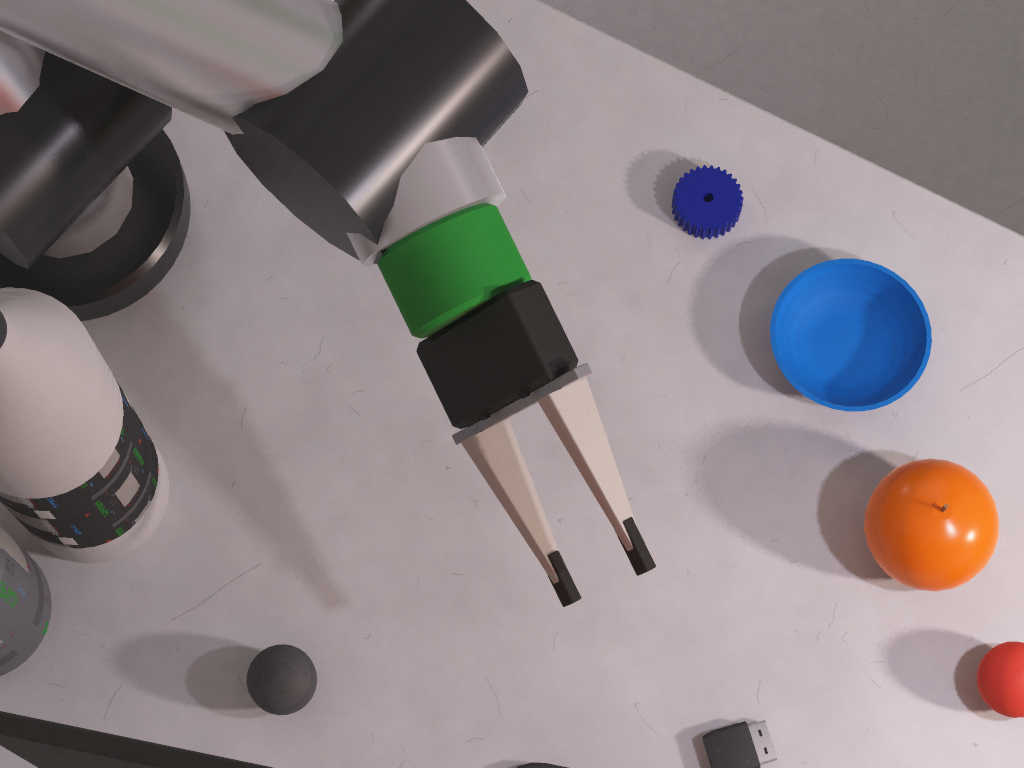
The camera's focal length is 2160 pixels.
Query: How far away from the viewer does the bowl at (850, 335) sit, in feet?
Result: 4.3
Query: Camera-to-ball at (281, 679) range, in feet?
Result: 3.9
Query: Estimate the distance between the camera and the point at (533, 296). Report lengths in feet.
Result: 3.6
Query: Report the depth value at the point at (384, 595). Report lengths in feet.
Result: 4.1
